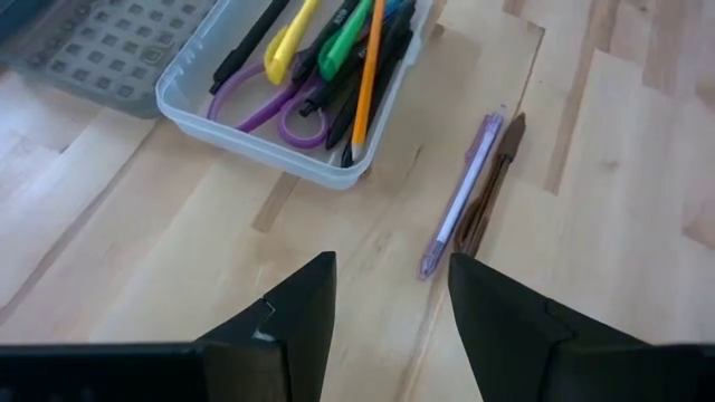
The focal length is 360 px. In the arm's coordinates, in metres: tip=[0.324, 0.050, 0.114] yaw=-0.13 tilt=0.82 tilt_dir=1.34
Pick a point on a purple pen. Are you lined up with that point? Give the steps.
Purple pen: at (464, 195)
Spot straight below the gripper: (355, 330)
Offset right in the image ≈ 0.076 m
Offset up in the image ≈ 0.091 m
Image right, in the arm's axes = (cos(yaw), sin(yaw)) = (cos(-0.13), sin(-0.13)) = (0.992, -0.130)
Image up, in the arm's axes = (-sin(yaw), cos(yaw)) = (0.130, 0.992)
Move = offset right * image right + offset up * image up = 0.076 * (0.992, -0.130) + 0.091 * (0.130, 0.992) = (0.087, 0.080) m
Goal = tip + move = (0.324, 0.050) + (0.087, 0.080) = (0.411, 0.130) m
Length of the move = sqrt(0.087^2 + 0.080^2) = 0.118 m
Lined up (within 0.02 m)? 0.118 >= 0.02, so no
